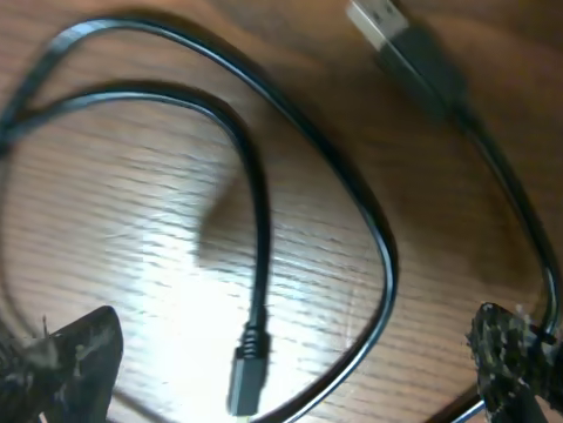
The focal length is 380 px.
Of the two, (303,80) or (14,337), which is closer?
(303,80)

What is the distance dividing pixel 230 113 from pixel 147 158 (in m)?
0.030

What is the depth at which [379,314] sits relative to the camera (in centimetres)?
11.8

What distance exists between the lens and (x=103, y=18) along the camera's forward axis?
109 millimetres

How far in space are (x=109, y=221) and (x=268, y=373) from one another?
0.073m

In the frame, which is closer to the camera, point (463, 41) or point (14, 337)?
point (463, 41)

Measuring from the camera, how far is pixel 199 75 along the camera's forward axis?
0.109 metres

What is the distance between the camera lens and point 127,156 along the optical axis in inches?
4.65

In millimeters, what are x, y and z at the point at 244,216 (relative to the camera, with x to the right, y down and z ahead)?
(-11, 2, 117)

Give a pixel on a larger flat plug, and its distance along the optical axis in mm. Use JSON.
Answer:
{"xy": [393, 37], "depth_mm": 96}

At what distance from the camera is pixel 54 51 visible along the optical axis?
11.3cm

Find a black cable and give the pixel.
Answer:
(264, 236)

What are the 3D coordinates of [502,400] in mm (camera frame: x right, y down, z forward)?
(49, 42, 82)

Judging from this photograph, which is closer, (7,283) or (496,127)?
(496,127)

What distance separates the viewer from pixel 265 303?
12.3cm

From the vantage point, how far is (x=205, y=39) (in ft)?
0.349

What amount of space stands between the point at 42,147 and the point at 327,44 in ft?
0.307

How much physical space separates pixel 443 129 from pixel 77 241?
0.119m

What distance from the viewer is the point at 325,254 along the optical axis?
4.57 inches
